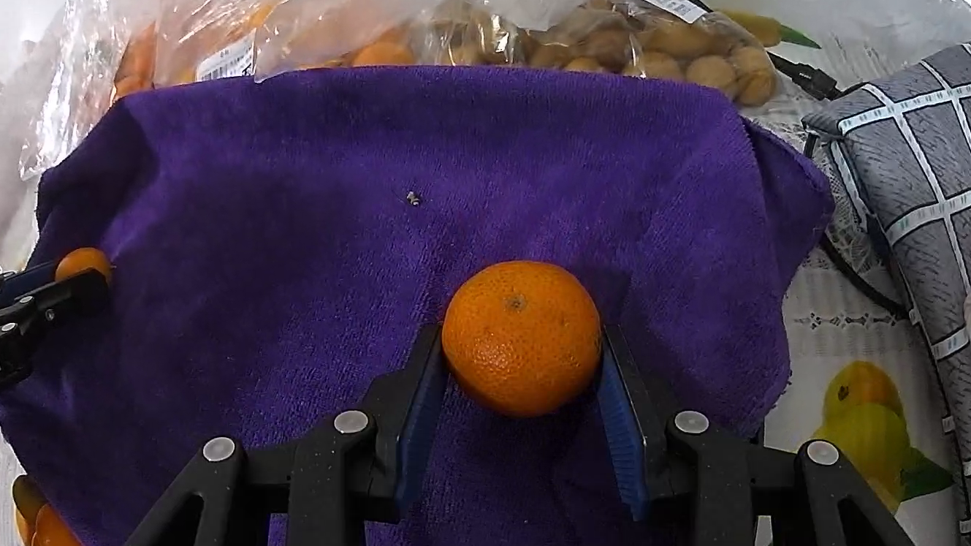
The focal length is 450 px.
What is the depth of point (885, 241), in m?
0.122
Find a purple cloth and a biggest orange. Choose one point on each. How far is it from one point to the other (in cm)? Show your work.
Purple cloth: at (270, 247), depth ≈ 15.8 cm
Biggest orange: at (522, 326), depth ≈ 9.8 cm
Difference across the image ≈ 10.0 cm
Depth difference = 15.8 - 9.8 = 6.0 cm
Distance = √(difference across the image² + depth difference²) = √(10.0² + 6.0²) = 11.7 cm
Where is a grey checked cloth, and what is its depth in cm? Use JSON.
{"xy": [887, 121], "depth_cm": 12.2}
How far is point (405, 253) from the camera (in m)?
0.151
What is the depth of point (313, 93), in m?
0.167
